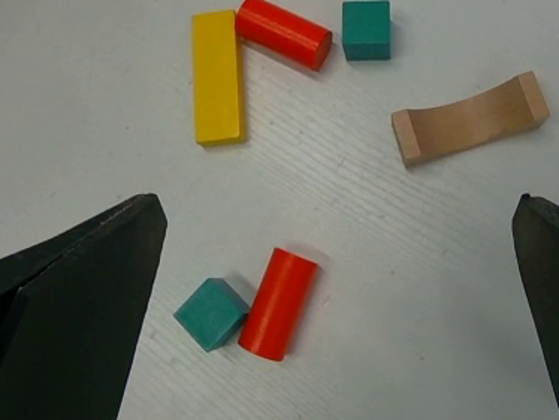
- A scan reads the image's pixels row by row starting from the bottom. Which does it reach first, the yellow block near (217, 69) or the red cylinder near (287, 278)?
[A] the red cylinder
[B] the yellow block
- [A]
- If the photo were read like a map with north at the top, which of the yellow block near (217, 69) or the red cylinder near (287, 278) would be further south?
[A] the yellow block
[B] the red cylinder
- [B]
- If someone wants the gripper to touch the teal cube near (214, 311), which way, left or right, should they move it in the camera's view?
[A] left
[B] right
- [A]
